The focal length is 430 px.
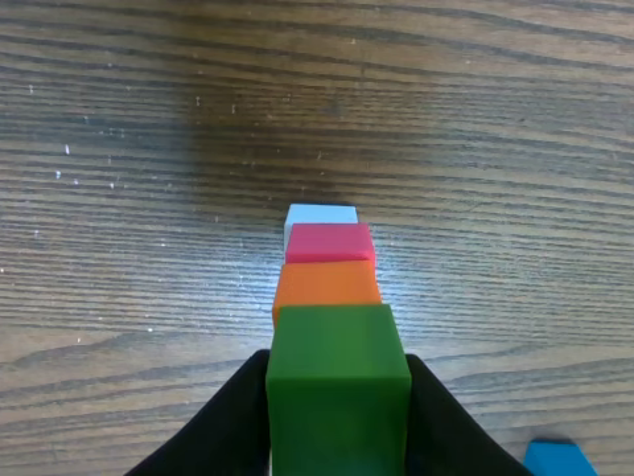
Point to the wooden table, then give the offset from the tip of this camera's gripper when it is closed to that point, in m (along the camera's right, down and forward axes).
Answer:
[73, 159], offset (-0.097, -0.062, 0.070)

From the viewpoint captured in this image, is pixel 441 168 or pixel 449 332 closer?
pixel 441 168

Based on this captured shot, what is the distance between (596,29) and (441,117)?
0.061 meters

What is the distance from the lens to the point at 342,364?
7.7 centimetres

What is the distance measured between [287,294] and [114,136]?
108 millimetres

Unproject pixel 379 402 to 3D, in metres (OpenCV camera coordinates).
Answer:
(0.011, 0.029, 0.074)

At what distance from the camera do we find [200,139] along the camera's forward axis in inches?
6.50

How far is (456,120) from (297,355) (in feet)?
0.388

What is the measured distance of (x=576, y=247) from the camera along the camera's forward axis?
176 millimetres

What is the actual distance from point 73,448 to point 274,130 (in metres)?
0.187

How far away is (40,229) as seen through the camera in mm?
179

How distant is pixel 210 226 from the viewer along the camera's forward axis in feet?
0.579

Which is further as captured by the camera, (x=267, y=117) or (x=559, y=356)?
(x=559, y=356)

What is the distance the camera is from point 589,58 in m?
0.152

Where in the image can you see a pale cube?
[320,214]

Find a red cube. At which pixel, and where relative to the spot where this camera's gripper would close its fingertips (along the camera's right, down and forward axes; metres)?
(332,241), offset (0.000, -0.031, 0.024)

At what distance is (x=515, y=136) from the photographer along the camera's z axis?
0.531 ft

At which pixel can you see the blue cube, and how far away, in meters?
[560,458], 0.201 meters

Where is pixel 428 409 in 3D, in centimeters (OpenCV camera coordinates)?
(2.0, 3.0, 7.5)

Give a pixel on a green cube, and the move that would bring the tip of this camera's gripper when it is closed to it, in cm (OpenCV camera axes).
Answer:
(338, 370), offset (0.0, -0.8, -2.4)

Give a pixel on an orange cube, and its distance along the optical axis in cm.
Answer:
[325, 283], 10.6 cm

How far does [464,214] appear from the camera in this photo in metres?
0.172

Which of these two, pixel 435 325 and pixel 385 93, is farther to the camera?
pixel 435 325
